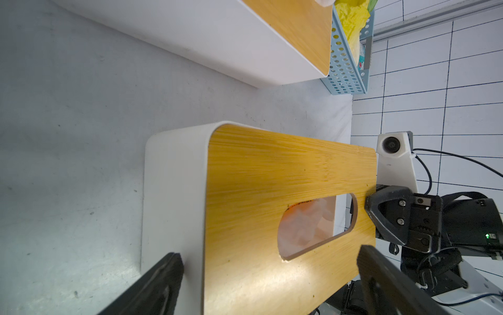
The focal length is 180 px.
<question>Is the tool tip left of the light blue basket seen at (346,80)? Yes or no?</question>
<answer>yes</answer>
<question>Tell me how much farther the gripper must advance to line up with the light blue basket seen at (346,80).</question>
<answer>around 35.2 cm</answer>
